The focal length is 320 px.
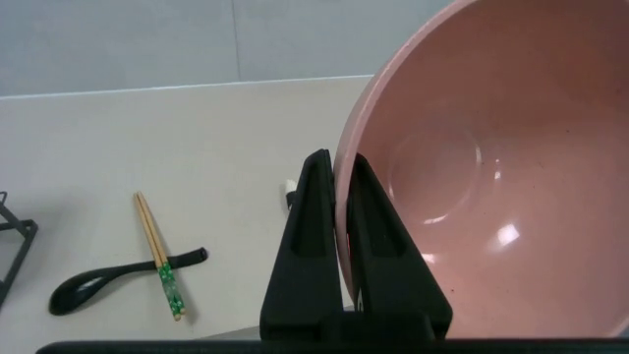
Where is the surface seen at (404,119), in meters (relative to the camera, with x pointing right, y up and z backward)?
(0.044, 0.030, -0.154)

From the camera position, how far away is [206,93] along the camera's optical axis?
72.4 cm

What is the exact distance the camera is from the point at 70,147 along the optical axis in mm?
547

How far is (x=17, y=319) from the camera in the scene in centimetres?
33.6

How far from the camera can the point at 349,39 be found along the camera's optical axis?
77.7cm

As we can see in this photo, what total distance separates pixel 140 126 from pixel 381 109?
59.4 centimetres

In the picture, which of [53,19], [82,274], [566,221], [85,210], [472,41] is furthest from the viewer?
[53,19]

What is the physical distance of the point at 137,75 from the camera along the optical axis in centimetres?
69.1

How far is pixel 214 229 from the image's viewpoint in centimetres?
44.2

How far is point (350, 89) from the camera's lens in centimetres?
80.3

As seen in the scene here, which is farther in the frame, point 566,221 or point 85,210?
point 85,210

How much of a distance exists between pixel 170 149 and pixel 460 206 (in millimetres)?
514

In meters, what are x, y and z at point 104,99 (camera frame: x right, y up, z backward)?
(-0.437, 0.174, -0.669)

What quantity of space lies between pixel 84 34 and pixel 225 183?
1.409 ft

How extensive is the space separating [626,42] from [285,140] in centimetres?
52.6

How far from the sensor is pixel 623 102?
13.8cm

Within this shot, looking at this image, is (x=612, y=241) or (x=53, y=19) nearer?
(x=612, y=241)

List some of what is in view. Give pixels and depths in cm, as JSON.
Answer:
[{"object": "black spoon", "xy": [81, 289], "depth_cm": 34.6}, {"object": "bowl", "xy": [491, 177], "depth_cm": 17.3}]
